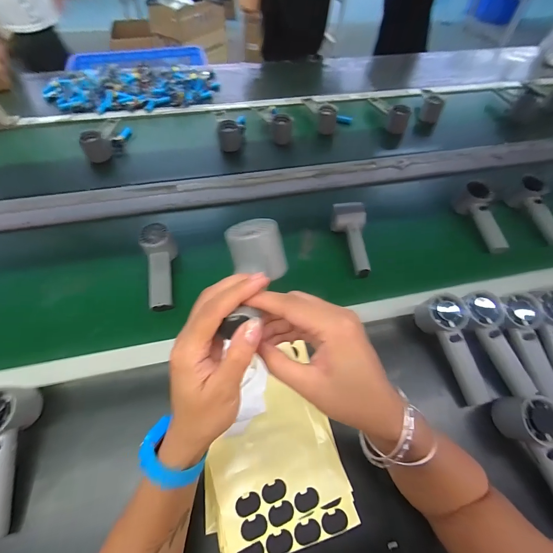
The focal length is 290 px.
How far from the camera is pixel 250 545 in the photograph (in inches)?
12.45

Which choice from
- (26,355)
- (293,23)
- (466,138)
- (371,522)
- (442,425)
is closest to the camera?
(371,522)

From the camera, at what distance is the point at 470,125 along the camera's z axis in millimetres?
963

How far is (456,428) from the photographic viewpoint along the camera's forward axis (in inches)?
16.49

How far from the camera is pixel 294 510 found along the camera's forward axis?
1.095ft

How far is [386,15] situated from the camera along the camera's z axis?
1717mm

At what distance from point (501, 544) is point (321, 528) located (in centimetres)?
17.0

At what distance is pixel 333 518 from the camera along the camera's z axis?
0.33m

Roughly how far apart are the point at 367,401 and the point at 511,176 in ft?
2.24

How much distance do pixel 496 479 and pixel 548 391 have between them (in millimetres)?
142

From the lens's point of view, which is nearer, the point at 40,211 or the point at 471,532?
the point at 471,532

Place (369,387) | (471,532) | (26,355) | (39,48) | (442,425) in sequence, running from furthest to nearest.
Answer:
1. (39,48)
2. (26,355)
3. (442,425)
4. (471,532)
5. (369,387)

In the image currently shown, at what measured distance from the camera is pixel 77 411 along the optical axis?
15.82 inches

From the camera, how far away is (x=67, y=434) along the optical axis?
15.38 inches

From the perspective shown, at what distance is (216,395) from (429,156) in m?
0.78

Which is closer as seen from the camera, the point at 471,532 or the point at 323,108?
the point at 471,532

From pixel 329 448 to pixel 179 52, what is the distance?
1.75 m

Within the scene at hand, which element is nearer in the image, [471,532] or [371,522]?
[471,532]

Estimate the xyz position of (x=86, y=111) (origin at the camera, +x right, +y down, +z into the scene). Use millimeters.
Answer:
(-543, -471, 834)

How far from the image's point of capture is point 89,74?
2.858ft

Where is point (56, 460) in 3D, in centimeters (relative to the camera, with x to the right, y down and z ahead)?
(-28.5, 23.8, 37.7)

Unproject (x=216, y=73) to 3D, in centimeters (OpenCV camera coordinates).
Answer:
(-20.8, -70.5, 101.2)

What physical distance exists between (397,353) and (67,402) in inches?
19.11
